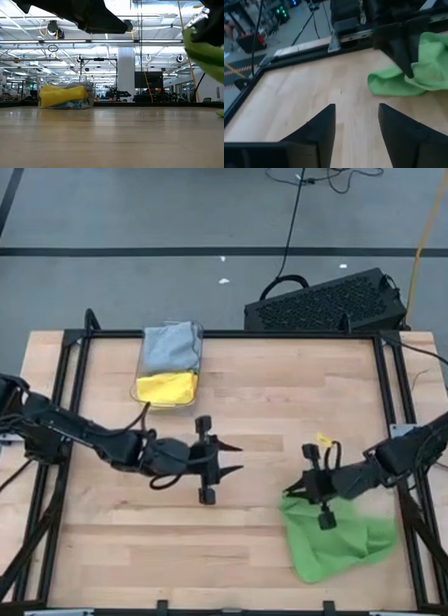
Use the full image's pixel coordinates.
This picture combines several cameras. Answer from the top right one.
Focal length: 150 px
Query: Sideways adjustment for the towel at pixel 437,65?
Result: It's 191 mm right.
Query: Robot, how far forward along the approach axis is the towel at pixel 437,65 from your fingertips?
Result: 226 mm ahead.
